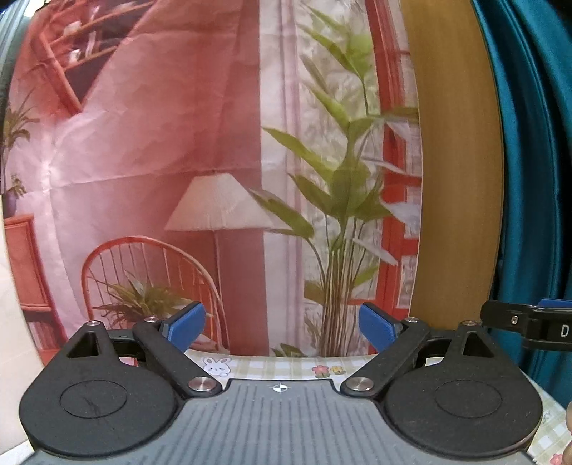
In terms of distance to the camera, between the wooden panel at <457, 161> and the surface at <378, 32> the larger belongs to the wooden panel at <457, 161>.
In terms of distance to the camera, between the surface at <217, 36> and the checked tablecloth at <282, 368> the larger belongs to the checked tablecloth at <282, 368>.
In terms of distance to the camera, between the surface at <70, 354> and the surface at <386, 117> the larger belongs to the surface at <386, 117>.
